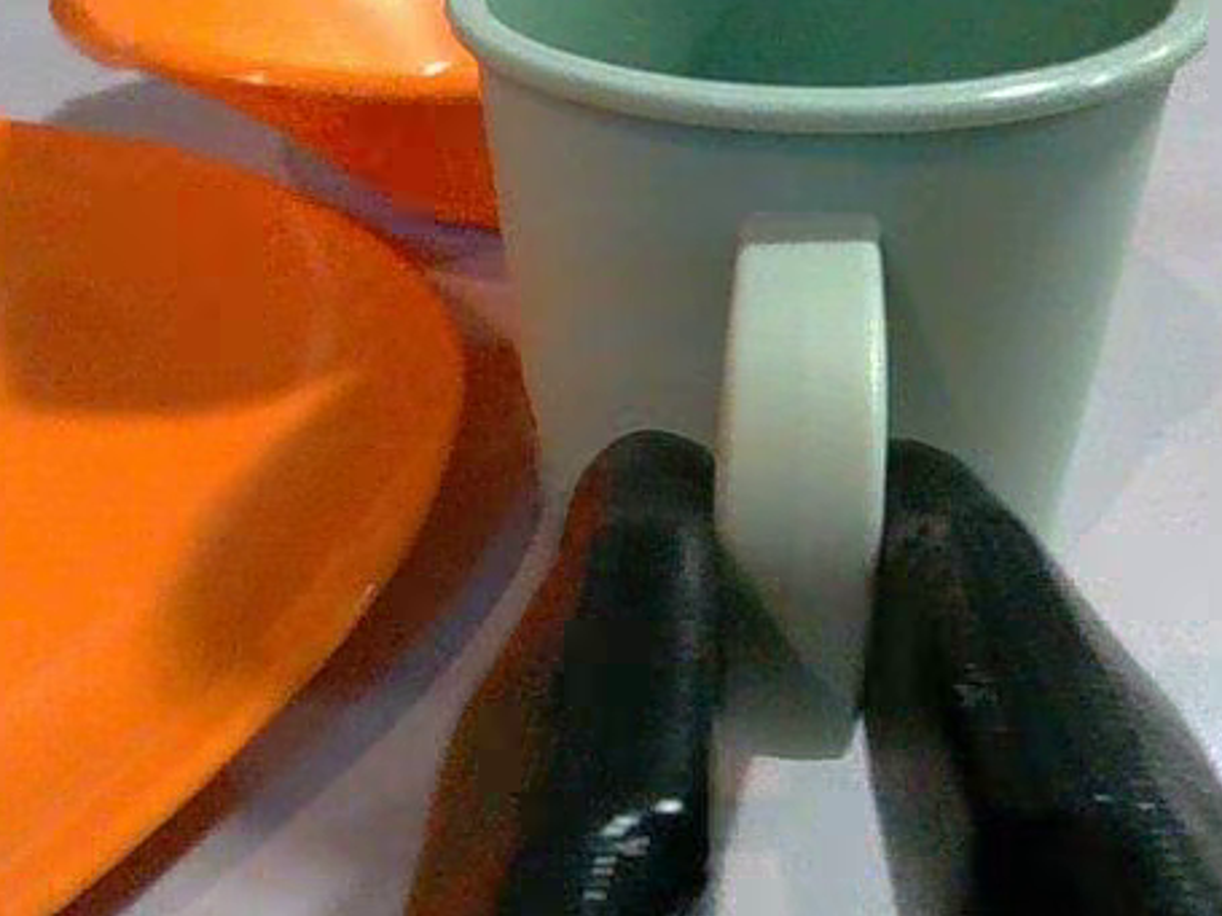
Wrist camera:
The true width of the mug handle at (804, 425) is 0.5 inches.
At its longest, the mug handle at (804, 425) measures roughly 1.8 inches.
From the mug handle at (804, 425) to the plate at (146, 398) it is 5.4 inches.
